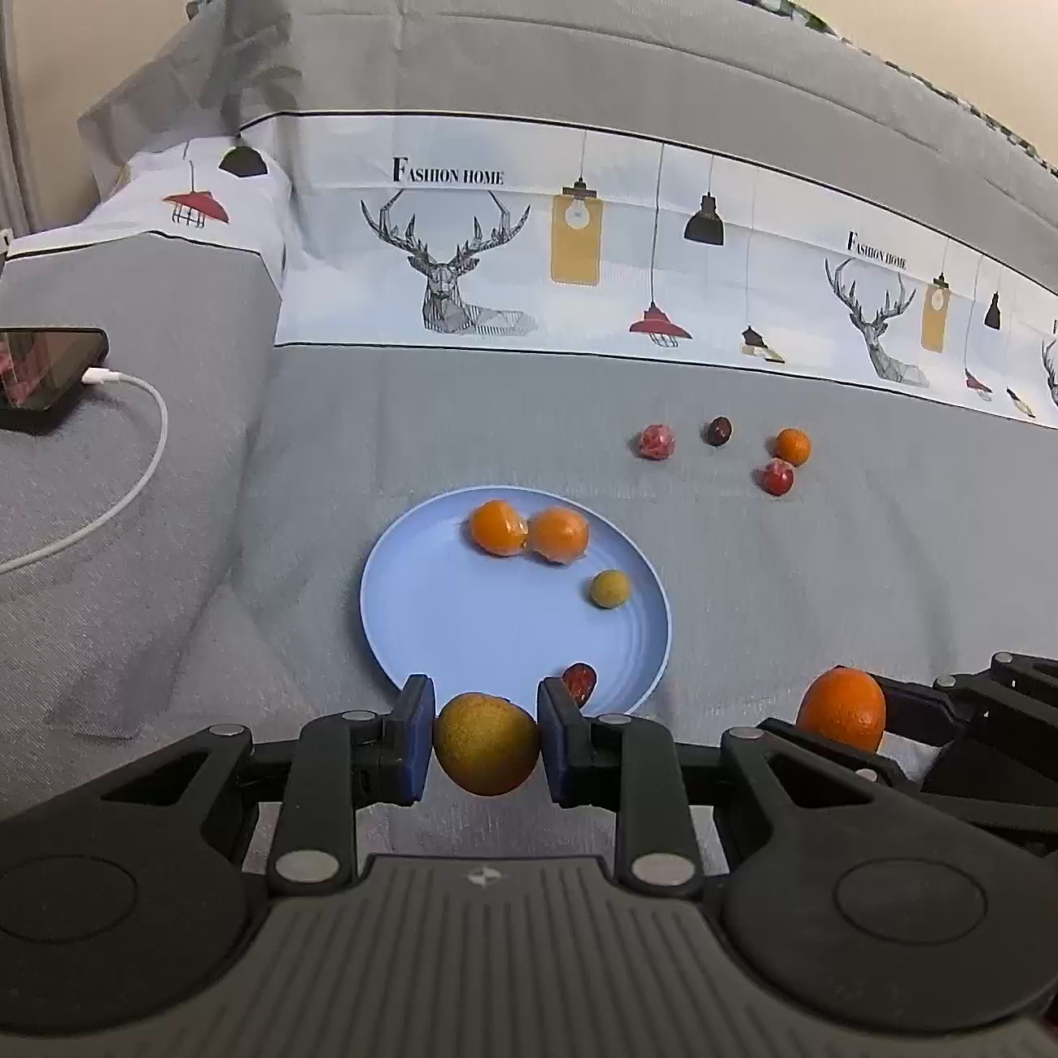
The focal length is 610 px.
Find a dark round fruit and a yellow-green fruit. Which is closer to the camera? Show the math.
Dark round fruit: pixel (717, 435), depth ≈ 54.5 cm
Yellow-green fruit: pixel (487, 740), depth ≈ 12.5 cm
Compare the depths: 12.5 < 54.5
Answer: yellow-green fruit
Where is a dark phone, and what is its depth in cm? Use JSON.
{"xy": [11, 380], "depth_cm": 24.2}
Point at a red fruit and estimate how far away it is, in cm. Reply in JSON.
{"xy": [776, 479], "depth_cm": 50.7}
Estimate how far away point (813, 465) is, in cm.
55.3
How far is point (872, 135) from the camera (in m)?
0.57
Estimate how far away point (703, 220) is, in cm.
64.8
